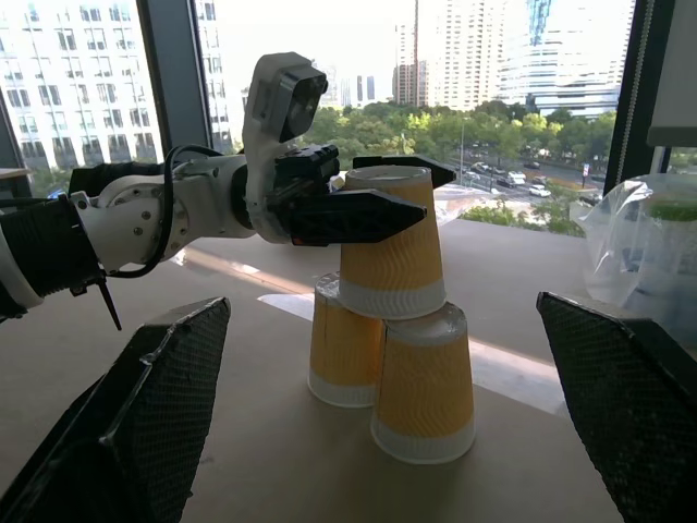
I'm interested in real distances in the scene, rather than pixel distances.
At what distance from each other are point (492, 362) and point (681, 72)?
1.788 feet

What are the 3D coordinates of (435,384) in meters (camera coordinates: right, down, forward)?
(0.055, 0.072, 0.258)

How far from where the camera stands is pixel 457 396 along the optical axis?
262 mm

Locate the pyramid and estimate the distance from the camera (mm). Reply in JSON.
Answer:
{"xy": [394, 245], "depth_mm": 250}

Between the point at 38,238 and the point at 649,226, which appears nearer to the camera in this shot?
the point at 38,238

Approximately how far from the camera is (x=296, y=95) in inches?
9.94

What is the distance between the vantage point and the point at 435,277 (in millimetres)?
266

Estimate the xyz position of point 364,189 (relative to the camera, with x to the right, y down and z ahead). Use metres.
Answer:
(0.012, -0.042, 0.250)

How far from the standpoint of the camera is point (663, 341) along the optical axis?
0.070 metres

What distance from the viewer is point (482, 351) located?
0.367m

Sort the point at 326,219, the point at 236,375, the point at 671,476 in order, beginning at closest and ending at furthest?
the point at 671,476 → the point at 326,219 → the point at 236,375

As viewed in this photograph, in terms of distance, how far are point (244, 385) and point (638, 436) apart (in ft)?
1.024

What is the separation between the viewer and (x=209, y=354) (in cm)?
8.9

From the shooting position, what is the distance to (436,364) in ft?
0.836

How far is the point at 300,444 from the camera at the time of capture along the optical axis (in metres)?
0.284

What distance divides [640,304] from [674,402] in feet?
1.304

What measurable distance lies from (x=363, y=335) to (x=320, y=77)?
0.170 metres

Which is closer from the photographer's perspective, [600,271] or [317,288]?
[317,288]
